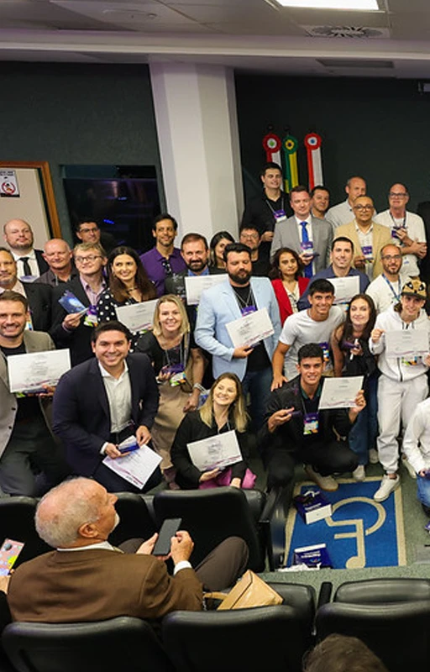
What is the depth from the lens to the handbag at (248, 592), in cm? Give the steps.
Opposite edges: (205, 601), (278, 594)
True size across the line of sight ≈ 26.6 cm
Size in the image = √((278 - 205)² + (601 - 594)²) = 73 px
Focal length ≈ 660 px
Distance from the camera = focal length × true size / size in the image = 660 × 26.6 / 73 = 240.5 cm
